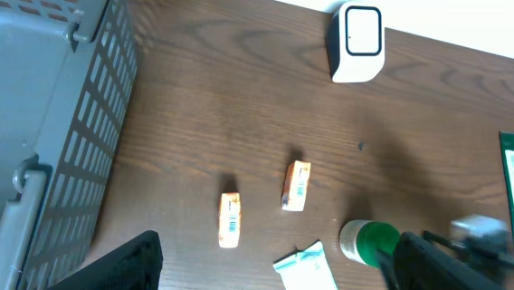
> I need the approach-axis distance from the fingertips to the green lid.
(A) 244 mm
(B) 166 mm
(A) 244 mm
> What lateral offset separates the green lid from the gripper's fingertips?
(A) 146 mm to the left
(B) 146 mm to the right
(B) 146 mm to the right
